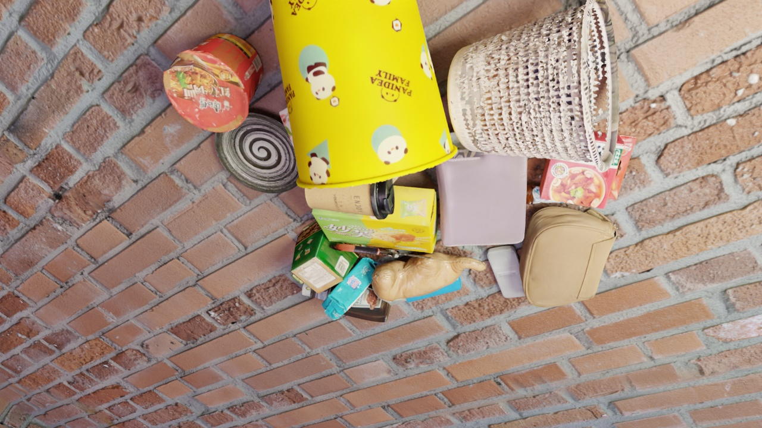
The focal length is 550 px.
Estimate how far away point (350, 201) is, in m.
0.830
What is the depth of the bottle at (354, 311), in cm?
119.0
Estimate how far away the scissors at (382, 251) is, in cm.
102.3
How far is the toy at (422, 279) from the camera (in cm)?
107.9
